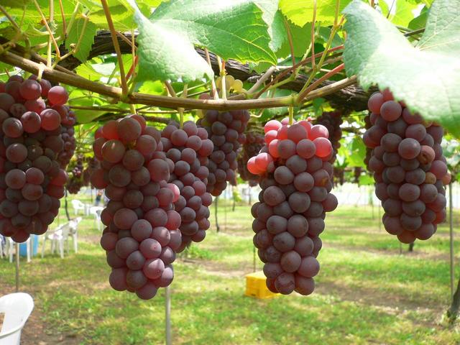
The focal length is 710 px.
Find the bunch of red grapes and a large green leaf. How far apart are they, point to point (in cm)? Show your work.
Bunch of red grapes: at (137, 205), depth ≈ 82.9 cm
Large green leaf: at (167, 54), depth ≈ 72.6 cm
Difference across the image ≈ 16.5 cm
Depth difference = 82.9 − 72.6 = 10.3 cm
Total distance = √(difference across the image² + depth difference²) = √(16.5² + 10.3²) = 19.5 cm
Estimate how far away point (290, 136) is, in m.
0.85
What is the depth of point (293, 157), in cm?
84.1
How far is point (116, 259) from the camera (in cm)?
82.7
